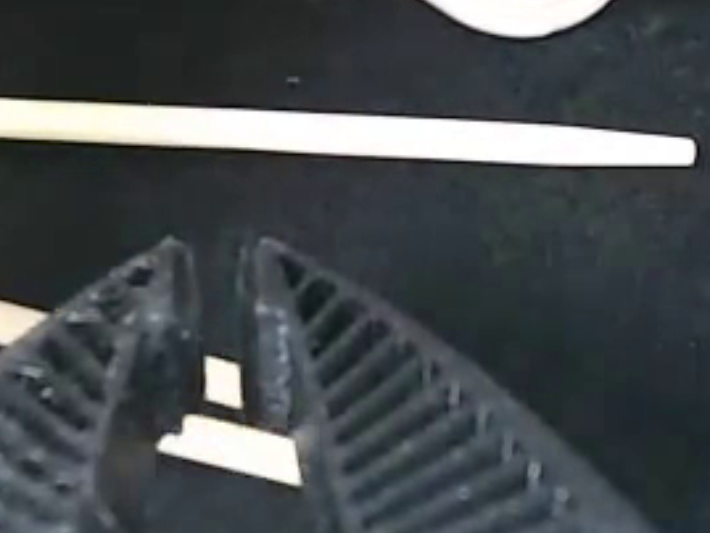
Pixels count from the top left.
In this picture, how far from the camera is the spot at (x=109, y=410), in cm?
About 10.7 cm.
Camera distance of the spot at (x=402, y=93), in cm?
It's 17.1 cm away.
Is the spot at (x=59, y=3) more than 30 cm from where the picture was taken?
No.
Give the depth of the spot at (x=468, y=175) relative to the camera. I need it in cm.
I'd estimate 17.1 cm.
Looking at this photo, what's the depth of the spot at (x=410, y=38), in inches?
Depth: 6.8 in.
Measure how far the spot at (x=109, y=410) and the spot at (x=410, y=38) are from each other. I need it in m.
Best guess: 0.085 m.
